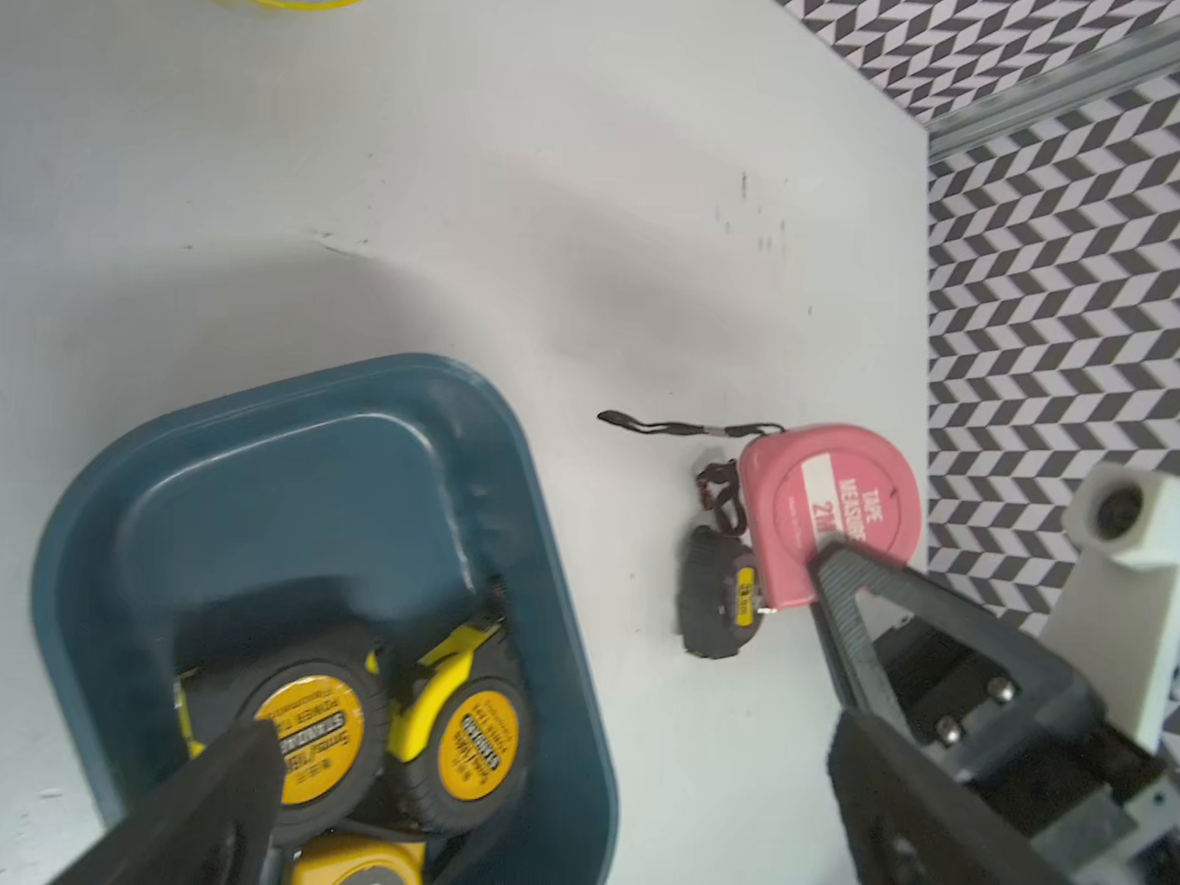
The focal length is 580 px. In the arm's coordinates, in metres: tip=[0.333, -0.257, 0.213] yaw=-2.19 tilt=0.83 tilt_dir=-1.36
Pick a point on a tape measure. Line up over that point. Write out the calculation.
Tape measure: at (308, 687)
Where the gripper would land: (246, 560)
Gap right in the image ≈ 0.015 m
Gap up in the image ≈ -0.040 m
Image right, in the arm's axes = (cos(yaw), sin(yaw)) = (cos(-2.19), sin(-2.19)) = (-0.580, -0.814)
Image up, in the arm's axes = (-sin(yaw), cos(yaw)) = (0.814, -0.580)
Move = gap right · image right + gap up · image up = 0.015 · (-0.580, -0.814) + (-0.040) · (0.814, -0.580) = (-0.041, 0.011) m
Target = tip + move = (0.333, -0.257) + (-0.041, 0.011) = (0.292, -0.246) m
Length of the move = √((-0.041)² + 0.011²) = 0.042 m
Lined up before moving (within 0.02 m)? 0.042 ≥ 0.02, so no
